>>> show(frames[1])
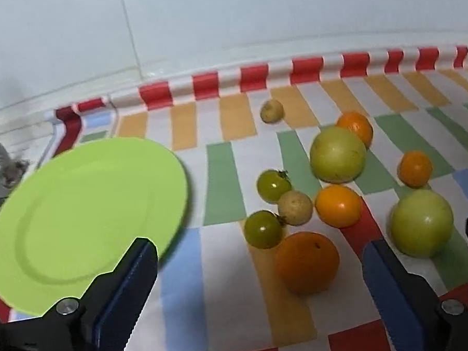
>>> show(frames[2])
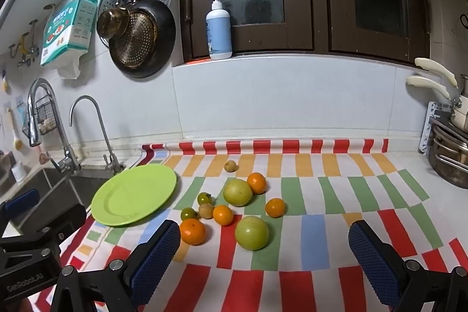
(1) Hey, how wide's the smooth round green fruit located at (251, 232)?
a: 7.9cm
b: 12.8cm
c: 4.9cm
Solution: c: 4.9cm
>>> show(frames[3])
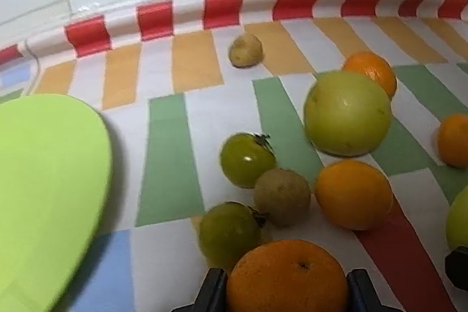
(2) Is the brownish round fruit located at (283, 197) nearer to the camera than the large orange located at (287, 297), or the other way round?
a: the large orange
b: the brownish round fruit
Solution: a: the large orange
